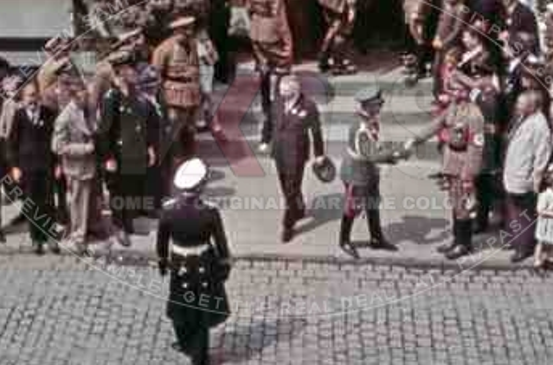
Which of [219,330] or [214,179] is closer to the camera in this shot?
[219,330]

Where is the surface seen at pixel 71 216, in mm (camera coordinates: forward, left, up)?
(10853, 1975, -325)

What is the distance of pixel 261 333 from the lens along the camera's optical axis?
369 inches

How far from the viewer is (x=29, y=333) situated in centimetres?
936

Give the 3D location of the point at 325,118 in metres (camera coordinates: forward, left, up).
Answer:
(12.74, -0.56, 0.73)

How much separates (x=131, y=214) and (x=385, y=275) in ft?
8.46

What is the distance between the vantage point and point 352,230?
1105 centimetres

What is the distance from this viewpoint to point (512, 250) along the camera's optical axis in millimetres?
10636

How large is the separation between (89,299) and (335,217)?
108 inches

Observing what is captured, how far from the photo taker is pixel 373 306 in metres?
9.83

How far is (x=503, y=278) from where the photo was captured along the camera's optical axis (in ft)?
33.9

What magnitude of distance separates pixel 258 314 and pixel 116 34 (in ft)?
13.5

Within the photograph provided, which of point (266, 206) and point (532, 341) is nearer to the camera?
point (532, 341)

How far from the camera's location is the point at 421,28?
13.2 m

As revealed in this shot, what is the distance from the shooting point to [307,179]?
1188 cm

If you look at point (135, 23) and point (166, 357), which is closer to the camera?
point (166, 357)

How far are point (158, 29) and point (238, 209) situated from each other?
7.10 feet

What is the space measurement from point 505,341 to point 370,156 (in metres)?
2.06

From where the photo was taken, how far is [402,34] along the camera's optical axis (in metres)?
14.7

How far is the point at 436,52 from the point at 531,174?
3.05 m

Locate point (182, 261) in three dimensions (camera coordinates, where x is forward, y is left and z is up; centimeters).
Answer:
(851, 71, -59)
